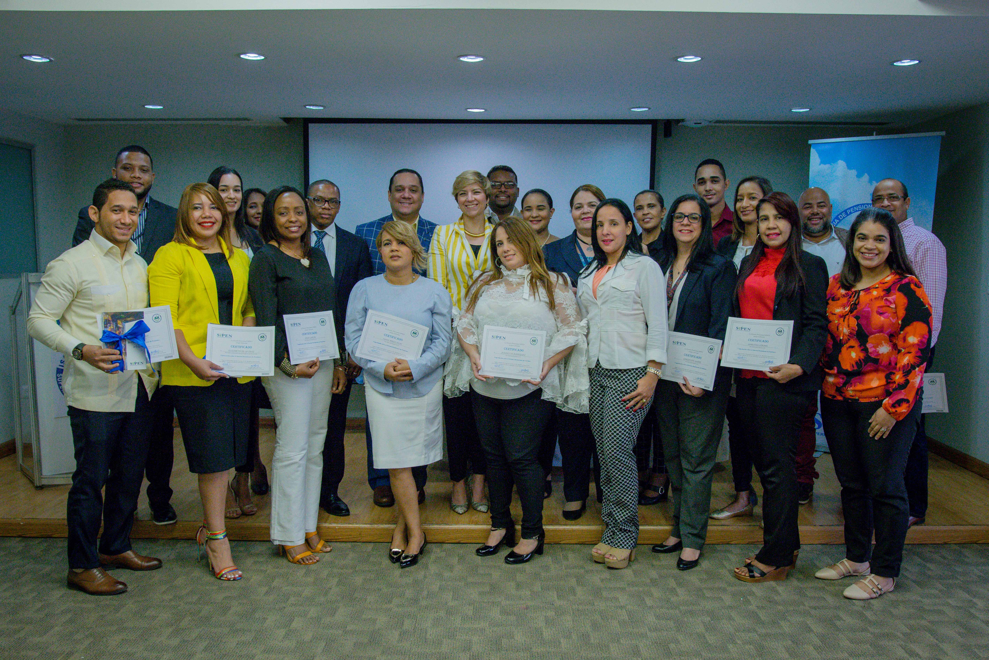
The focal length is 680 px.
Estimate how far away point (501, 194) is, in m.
3.777
